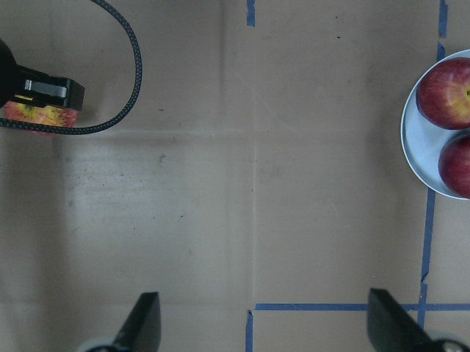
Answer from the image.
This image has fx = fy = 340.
shift to point the fingers at the apple @ (443,93): right 204 millimetres; up 125 millimetres
fingertips to the apple @ (443,93) along approach axis: 214 millimetres
